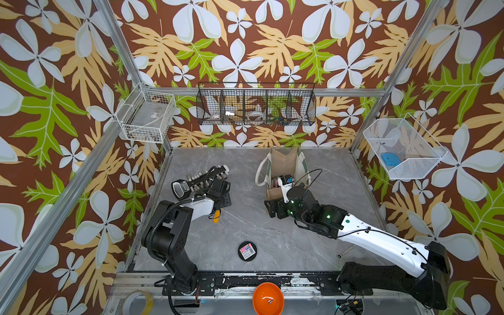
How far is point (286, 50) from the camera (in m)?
0.819
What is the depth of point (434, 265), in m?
0.454
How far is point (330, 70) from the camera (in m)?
0.881
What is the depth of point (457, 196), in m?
0.616
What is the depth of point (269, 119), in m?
0.977
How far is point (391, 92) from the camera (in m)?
0.935
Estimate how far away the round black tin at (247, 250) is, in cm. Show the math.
Physical size ≈ 8.2 cm
Edges: (237, 250), (257, 250)
Apparent size = 257 - 237 = 20 px
Focal length ≈ 190 px
Distance from the camera = focal length * physical size / apparent size = 190 * 8.2 / 20 = 77.9 cm
